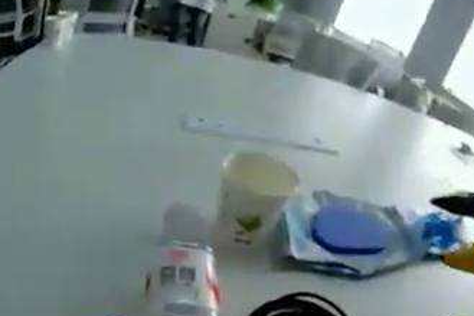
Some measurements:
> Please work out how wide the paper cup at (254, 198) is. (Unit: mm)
I'd put it at 58mm.
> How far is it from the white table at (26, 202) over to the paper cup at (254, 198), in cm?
Estimated: 24.1cm.
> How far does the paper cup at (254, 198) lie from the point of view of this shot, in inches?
The camera is 10.1in from the paper cup at (254, 198).
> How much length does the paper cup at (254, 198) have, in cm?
Looks like 8.9cm.
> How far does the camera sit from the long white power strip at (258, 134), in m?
Estimated at 0.523m.
